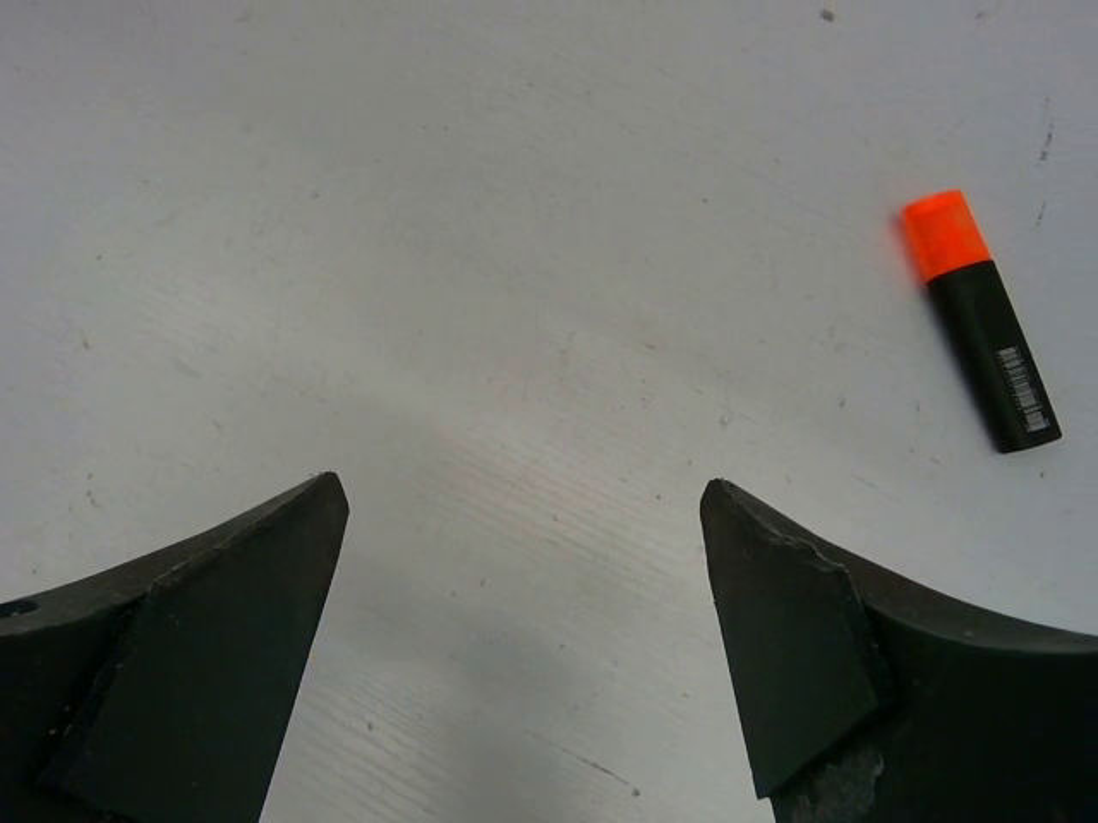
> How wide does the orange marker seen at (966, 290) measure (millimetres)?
Maybe 25 mm.
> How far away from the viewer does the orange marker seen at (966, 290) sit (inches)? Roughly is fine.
10 in or so.
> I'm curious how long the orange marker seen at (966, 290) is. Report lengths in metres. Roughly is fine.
I'd say 0.10 m.
